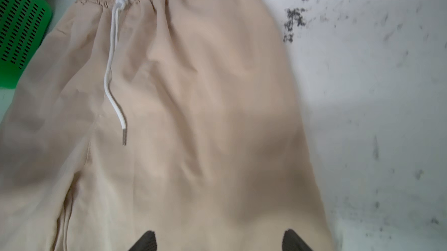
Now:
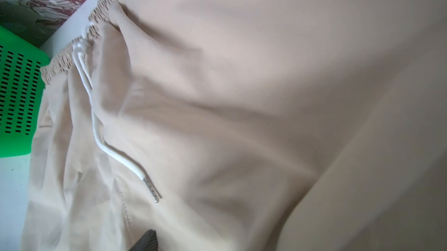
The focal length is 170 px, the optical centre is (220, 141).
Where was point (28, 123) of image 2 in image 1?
[23, 59]
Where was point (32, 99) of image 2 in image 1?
[31, 39]
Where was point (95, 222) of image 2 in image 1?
[113, 116]
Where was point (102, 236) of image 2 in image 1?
[120, 123]
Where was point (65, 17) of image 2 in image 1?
out of view
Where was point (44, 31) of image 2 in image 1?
out of view
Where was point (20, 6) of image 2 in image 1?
out of view
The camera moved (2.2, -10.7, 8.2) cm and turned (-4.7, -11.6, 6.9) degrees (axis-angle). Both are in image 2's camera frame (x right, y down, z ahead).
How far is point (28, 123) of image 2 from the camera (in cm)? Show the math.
In image 1: (23, 59)
Lens distortion: small, but non-square pixels can throw off triangulation
Estimated depth ≈ 31.2 cm
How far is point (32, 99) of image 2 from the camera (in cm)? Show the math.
In image 1: (31, 39)
Lens distortion: small, but non-square pixels can throw off triangulation
Estimated depth ≈ 31.6 cm
